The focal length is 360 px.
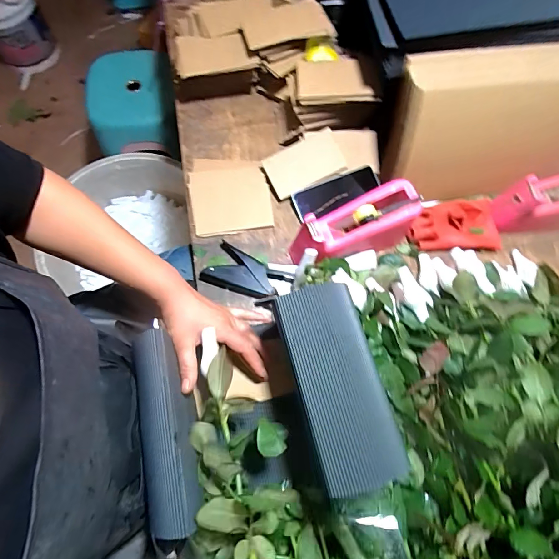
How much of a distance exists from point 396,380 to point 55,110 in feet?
6.45

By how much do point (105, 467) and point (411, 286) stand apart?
1.501 ft

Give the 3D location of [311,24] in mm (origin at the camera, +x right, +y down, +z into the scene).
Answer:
(62, -495, 704)

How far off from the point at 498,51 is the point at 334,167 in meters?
0.28

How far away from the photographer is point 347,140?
2.229 feet

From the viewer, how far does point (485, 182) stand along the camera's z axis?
67.0 cm

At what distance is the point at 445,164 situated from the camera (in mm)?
642

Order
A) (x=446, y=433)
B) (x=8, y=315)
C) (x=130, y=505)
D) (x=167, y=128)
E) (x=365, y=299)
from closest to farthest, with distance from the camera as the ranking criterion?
(x=8, y=315) < (x=130, y=505) < (x=446, y=433) < (x=365, y=299) < (x=167, y=128)

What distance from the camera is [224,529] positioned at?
36.6 cm

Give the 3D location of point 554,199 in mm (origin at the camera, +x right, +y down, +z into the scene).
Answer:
(466, -136, 615)

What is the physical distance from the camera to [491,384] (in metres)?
0.50

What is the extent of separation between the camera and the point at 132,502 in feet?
1.30

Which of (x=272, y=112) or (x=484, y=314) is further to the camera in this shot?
(x=272, y=112)

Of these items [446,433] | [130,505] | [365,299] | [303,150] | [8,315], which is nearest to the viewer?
[8,315]

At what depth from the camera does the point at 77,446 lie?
0.840ft

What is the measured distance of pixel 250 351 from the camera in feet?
1.57

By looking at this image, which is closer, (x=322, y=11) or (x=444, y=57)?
(x=444, y=57)

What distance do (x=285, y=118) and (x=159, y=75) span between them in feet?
1.91

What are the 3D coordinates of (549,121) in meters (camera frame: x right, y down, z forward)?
(0.424, -0.248, 0.570)

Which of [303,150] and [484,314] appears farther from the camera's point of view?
[303,150]

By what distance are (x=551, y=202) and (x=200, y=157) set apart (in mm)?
616

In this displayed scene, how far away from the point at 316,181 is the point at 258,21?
0.38 m

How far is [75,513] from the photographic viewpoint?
24.9 cm
